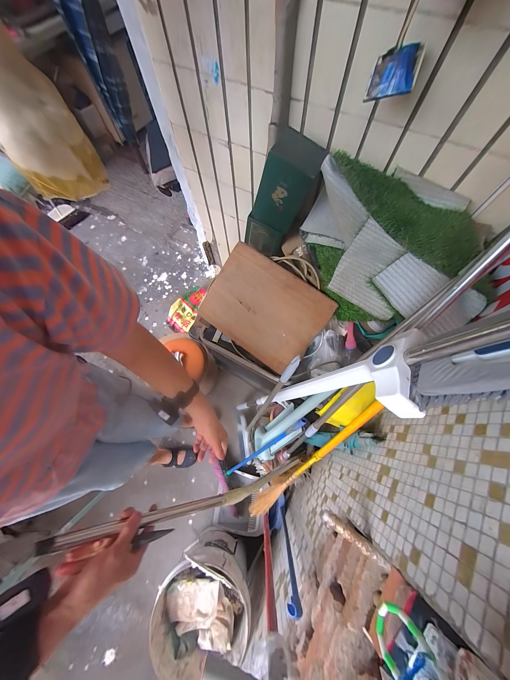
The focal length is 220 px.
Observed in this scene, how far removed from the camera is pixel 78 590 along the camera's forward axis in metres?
0.297

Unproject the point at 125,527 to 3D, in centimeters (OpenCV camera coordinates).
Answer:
(-21.5, 31.0, 36.6)

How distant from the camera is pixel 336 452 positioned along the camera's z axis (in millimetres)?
860

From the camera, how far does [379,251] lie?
1.854 feet

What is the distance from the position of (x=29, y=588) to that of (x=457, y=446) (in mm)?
657

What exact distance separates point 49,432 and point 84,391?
161 mm

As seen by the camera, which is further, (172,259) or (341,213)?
(172,259)

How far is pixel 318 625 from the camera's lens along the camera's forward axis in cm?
48.9

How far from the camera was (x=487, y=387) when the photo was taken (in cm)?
24.8

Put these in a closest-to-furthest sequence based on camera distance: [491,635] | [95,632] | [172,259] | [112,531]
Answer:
[491,635] < [112,531] < [95,632] < [172,259]

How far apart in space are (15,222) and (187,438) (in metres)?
1.236

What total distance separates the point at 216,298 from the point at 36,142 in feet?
1.878

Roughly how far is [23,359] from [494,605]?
565 mm

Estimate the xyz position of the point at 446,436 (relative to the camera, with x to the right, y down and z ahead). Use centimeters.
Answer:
(36.1, 18.2, 41.7)

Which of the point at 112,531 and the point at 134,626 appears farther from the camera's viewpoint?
the point at 134,626

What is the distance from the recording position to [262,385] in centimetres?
123.9

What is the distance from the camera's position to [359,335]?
2.331 ft

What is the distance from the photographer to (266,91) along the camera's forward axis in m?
0.575

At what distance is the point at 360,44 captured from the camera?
0.464 meters

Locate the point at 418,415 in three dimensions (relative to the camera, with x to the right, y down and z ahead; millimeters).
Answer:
(240, 112, 325)

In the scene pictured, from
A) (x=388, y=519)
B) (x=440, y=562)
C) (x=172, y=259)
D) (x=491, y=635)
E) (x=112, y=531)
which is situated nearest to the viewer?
(x=491, y=635)

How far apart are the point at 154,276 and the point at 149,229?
39.9 cm

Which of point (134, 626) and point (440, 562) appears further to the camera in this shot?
point (134, 626)
